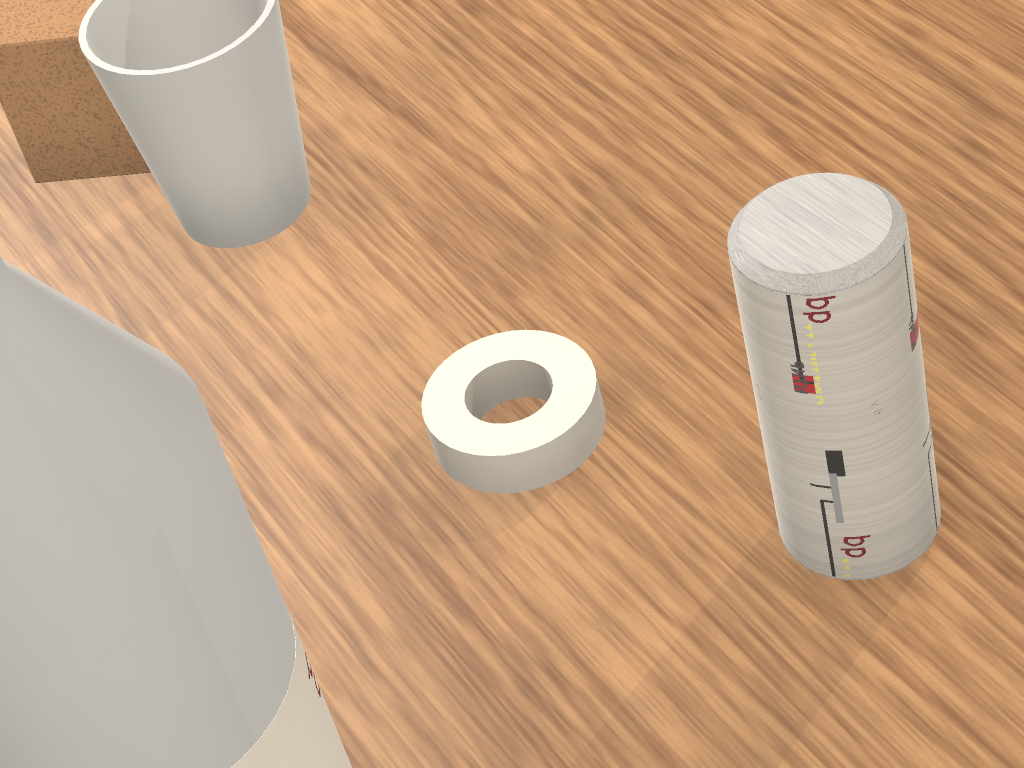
### Tell me how wide the roll of tape at x=523, y=441 is. Measure in centimetres.
6.2 cm.

### Tell me how wide the can at x=838, y=372 is. Measure in centimetres.
5.2 cm.

### the can at x=838, y=372 vs the roll of tape at x=523, y=441, which is further away
The roll of tape.

### Guess how far the cup at x=206, y=109 is from the lens. Measure in centimetres.
91.0 cm.

